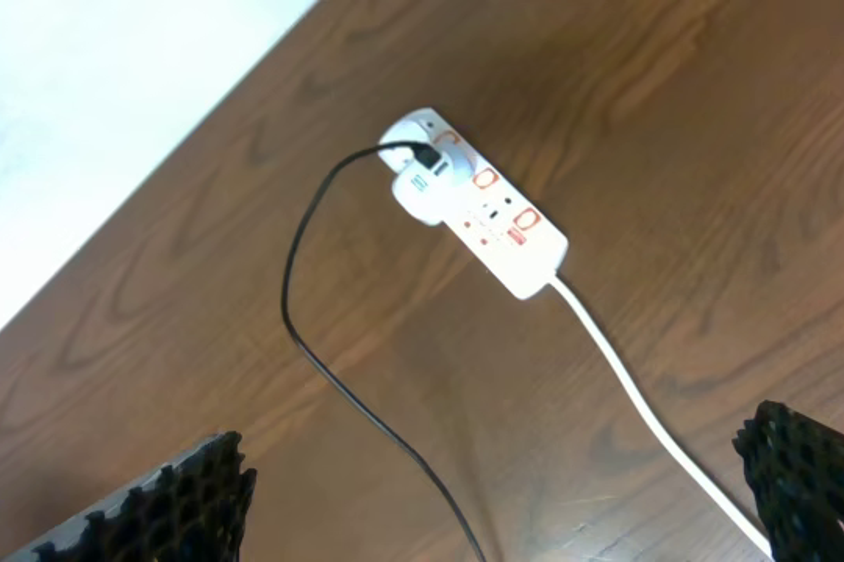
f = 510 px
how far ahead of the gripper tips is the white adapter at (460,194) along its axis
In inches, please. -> approx. 14.3 inches
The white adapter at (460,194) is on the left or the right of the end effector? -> left
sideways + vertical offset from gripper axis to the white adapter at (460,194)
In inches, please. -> left 0.6 inches / down 1.8 inches
